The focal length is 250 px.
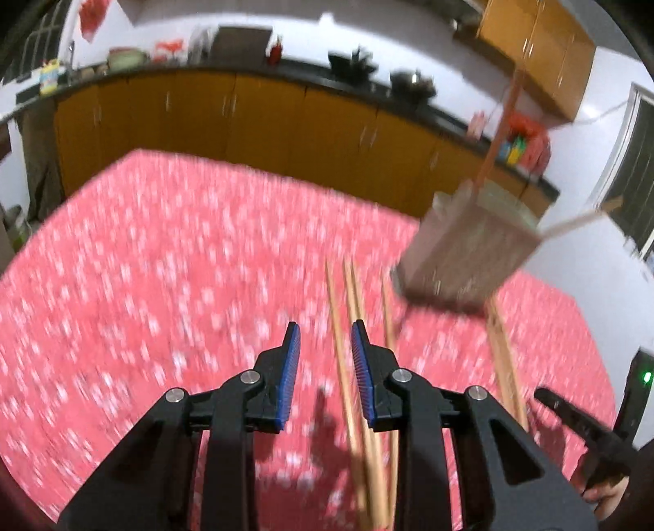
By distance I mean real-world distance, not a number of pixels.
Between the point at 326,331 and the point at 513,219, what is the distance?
20.3cm

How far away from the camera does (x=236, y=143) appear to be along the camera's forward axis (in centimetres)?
122.2

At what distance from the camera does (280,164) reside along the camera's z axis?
132.1cm

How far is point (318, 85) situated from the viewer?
1.013m

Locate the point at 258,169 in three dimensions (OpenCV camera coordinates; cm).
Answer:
(-39.1, -55.2, 134.0)

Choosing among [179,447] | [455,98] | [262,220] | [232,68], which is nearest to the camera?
[179,447]

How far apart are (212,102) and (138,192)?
1.138m

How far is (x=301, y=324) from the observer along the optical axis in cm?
21.5

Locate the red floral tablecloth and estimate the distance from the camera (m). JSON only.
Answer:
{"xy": [164, 265], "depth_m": 0.208}

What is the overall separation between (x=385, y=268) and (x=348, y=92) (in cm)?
112.9

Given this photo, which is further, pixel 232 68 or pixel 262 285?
pixel 232 68

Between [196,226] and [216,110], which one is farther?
[216,110]

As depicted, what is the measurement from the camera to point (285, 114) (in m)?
1.115

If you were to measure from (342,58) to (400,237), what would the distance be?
1.297 m

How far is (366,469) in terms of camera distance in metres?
0.136

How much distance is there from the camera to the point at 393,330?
23.9 cm

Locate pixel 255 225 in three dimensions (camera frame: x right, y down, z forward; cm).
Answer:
(-8.4, -4.7, 28.9)

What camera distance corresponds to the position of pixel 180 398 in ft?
0.204

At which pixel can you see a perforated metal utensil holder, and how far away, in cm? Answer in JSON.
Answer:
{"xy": [470, 253], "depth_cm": 21.7}
